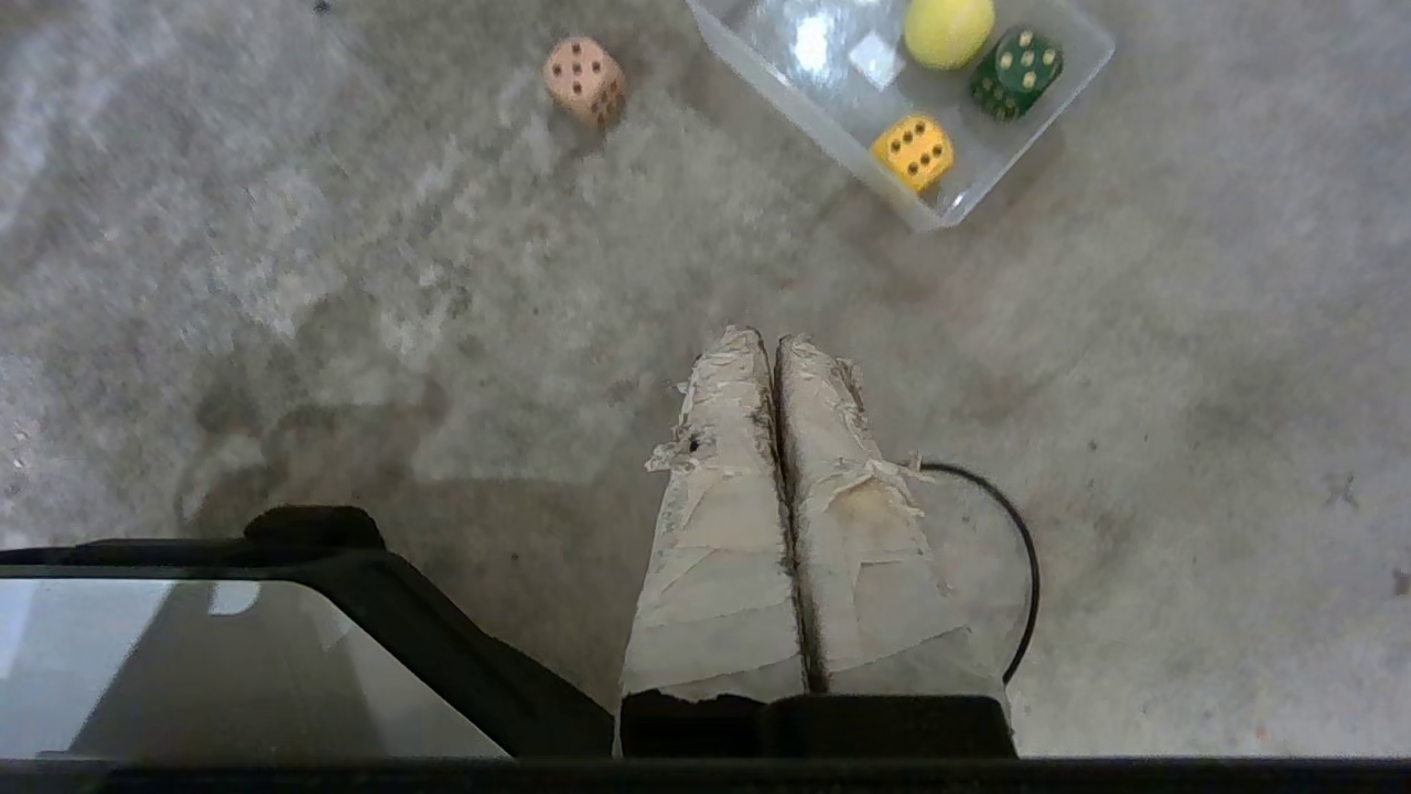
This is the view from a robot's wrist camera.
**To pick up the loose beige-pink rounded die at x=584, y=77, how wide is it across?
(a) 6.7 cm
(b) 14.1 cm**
(a)

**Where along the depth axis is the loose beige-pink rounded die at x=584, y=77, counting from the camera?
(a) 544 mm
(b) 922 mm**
(a)

